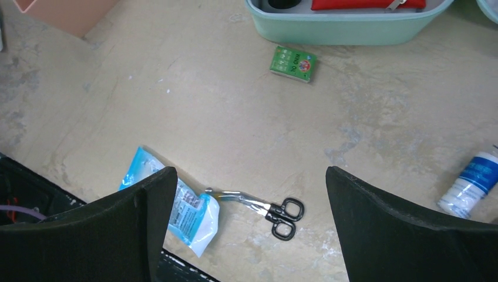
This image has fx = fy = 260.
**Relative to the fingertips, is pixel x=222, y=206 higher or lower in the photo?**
In the photo, pixel x=222, y=206 appears lower than the fingertips.

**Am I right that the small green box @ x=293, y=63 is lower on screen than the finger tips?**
No.

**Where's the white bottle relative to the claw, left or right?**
Right, judging by the image.

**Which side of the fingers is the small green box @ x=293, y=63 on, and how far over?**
Looks like 5.5 cm right.

